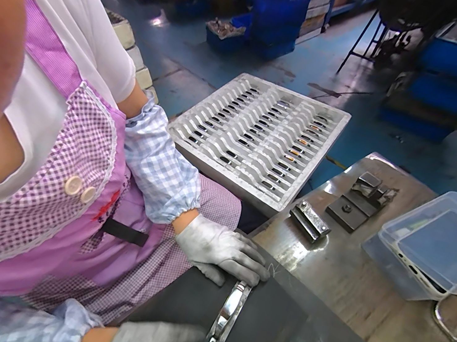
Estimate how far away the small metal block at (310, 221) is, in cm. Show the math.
Edges: (296, 203), (322, 237)
Actual span ~ 8.2 cm
Apparent span = sqrt((322 - 296)**2 + (237 - 203)**2) = 43 px
Focal length ~ 210 px
Distance = focal length * actual span / apparent span = 210 * 8.2 / 43 = 40.0 cm
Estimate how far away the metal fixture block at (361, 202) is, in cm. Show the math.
Edges: (337, 222), (381, 181)
Actual span ~ 11.7 cm
Apparent span = sqrt((381 - 337)**2 + (222 - 181)**2) = 60 px
Distance = focal length * actual span / apparent span = 210 * 11.7 / 60 = 41.0 cm
